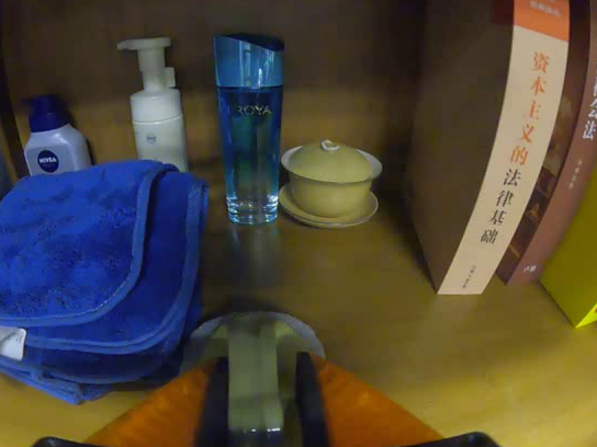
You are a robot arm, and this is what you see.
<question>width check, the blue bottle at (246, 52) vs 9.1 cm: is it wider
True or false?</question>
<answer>False.</answer>
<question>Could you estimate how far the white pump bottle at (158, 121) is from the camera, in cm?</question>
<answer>Around 29.3 cm.</answer>
